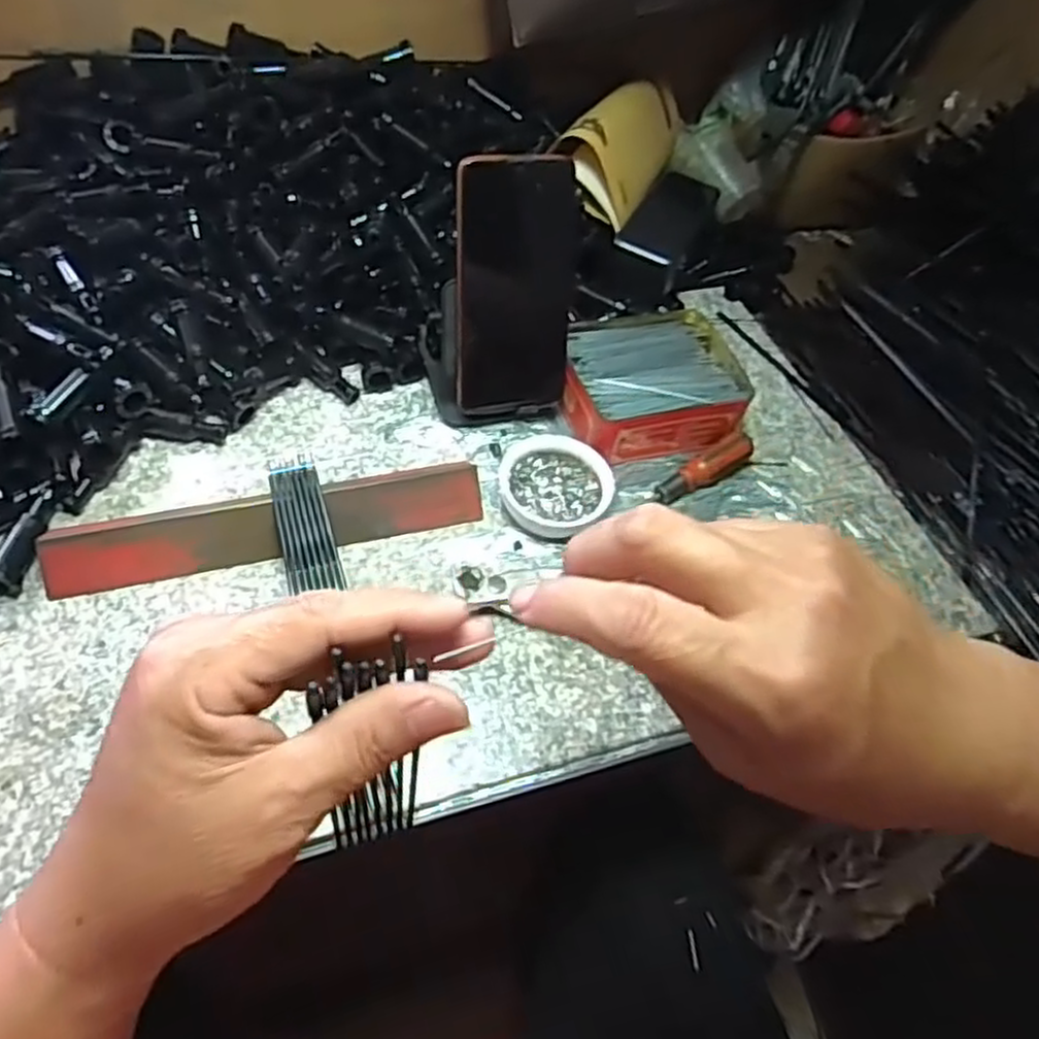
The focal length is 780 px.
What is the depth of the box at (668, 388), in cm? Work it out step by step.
Edge pixels: (563, 389), (753, 389)
Physical size ~ 13.8 cm
Apparent size = 753 - 563 = 190 px
Depth = focal length * physical size / apparent size = 780 * 13.8 / 190 = 56.7 cm
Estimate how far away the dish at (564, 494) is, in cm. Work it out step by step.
Edge pixels: (497, 487), (616, 487)
Physical size ~ 7.8 cm
Apparent size = 616 - 497 = 119 px
Depth = focal length * physical size / apparent size = 780 * 7.8 / 119 = 51.1 cm
